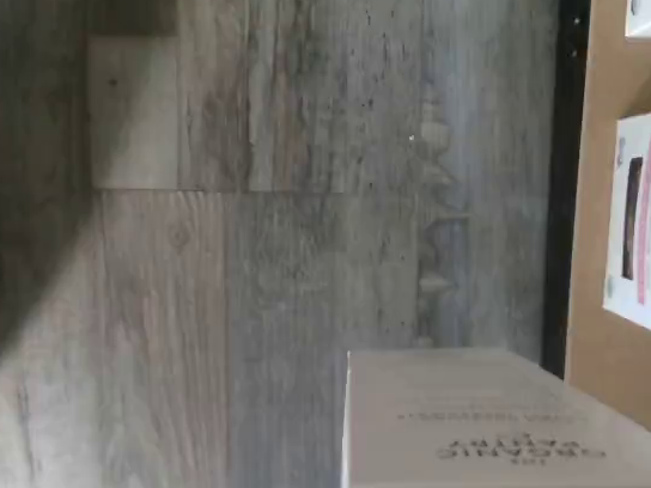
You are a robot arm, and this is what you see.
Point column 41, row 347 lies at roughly 542 millimeters from the camera.
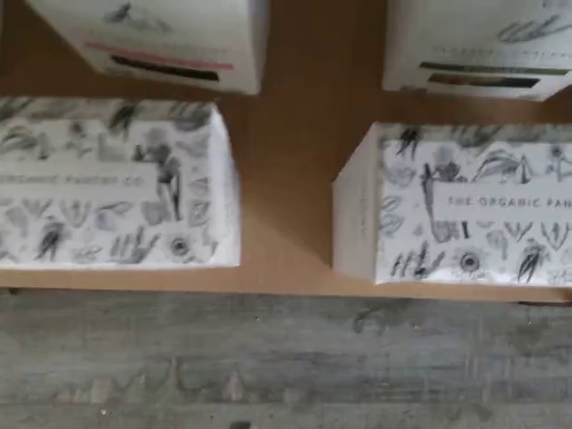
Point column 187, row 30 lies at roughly 291 millimeters from the camera.
